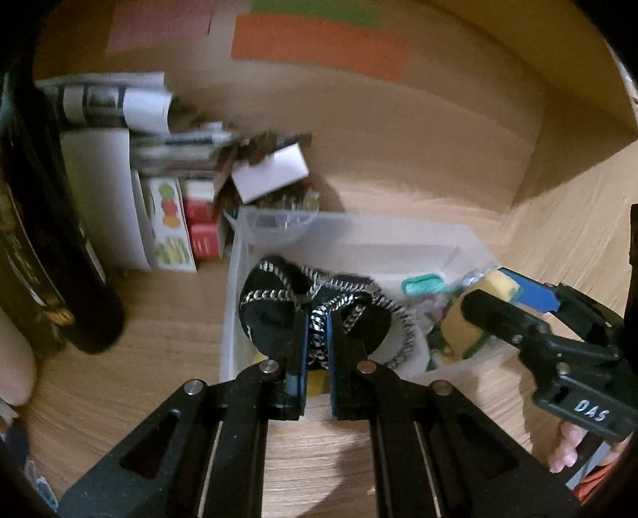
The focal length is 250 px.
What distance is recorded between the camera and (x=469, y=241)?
24.7 centimetres

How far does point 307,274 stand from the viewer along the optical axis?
7.67 inches

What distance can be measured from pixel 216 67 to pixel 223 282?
0.241 meters

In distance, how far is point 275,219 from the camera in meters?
0.211

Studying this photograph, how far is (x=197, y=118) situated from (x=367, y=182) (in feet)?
0.761

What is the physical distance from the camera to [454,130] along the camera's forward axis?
28.0 centimetres

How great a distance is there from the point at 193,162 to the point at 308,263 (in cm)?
14.7

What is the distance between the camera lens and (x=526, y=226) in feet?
1.126

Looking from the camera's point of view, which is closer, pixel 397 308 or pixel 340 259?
pixel 397 308

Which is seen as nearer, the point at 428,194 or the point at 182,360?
the point at 182,360

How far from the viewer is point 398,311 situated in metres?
0.143

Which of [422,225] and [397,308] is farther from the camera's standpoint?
[422,225]

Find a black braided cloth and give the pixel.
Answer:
(319,302)

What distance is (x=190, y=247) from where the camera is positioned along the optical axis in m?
0.217

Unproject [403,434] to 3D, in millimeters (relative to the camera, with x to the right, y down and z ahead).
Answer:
(21, 44, 47)

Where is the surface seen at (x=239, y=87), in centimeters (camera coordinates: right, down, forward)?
(-8.9, -19.1, 21.7)

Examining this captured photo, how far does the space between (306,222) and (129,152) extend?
6.40 inches

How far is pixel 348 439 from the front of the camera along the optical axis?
0.138m
